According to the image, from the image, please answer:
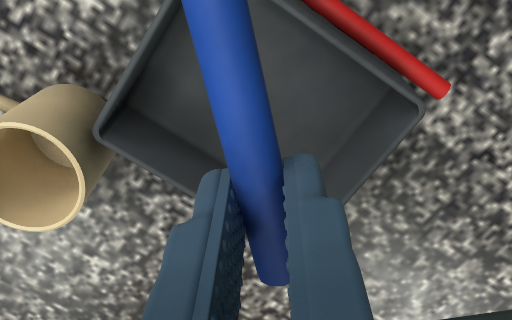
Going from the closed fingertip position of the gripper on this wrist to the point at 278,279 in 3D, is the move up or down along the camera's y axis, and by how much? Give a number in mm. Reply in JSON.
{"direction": "down", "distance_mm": 29}

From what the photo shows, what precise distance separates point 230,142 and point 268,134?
0.01 metres

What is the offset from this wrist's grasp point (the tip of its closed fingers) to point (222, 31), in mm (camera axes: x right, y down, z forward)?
(-11, -40, -38)

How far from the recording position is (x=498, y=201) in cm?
42.7

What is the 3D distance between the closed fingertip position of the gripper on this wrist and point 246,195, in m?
0.02

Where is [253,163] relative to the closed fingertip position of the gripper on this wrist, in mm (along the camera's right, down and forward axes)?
(-3, -8, -22)

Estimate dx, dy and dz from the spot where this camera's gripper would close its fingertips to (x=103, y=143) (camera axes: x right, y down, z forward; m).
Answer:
(-0.108, -0.021, 0.178)

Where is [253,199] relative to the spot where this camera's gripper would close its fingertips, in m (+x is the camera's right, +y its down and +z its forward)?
(-0.003, 0.002, -0.016)

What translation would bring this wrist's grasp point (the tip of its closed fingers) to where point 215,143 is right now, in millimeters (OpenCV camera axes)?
(-37, -23, 252)

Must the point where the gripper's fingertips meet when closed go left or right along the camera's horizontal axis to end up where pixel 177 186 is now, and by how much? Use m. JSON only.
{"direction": "left", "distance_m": 0.059}

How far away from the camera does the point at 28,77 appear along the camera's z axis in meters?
0.39

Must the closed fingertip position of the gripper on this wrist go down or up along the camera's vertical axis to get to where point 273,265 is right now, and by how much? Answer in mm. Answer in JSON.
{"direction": "down", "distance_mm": 24}

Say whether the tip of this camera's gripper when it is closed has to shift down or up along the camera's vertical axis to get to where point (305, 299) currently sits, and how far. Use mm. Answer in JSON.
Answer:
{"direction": "down", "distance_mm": 17}

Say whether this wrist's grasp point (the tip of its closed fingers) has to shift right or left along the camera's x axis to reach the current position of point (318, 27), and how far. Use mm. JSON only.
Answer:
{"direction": "right", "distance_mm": 36}

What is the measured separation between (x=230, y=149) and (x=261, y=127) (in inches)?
0.42

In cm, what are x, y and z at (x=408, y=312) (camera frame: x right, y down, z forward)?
(15.6, 15.6, 48.6)

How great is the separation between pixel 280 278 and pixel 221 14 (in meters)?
0.08

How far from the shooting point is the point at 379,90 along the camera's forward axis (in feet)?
1.25

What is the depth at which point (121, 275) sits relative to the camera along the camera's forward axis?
47.5 cm

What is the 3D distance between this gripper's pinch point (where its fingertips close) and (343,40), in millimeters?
188
